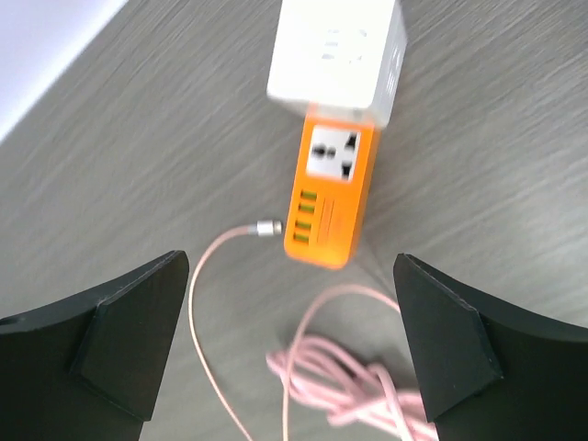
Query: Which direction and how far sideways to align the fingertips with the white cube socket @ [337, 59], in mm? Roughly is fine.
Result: 23 millimetres to the right
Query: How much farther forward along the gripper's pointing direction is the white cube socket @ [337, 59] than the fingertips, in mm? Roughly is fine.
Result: 95 millimetres
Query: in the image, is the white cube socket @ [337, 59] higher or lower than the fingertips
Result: higher
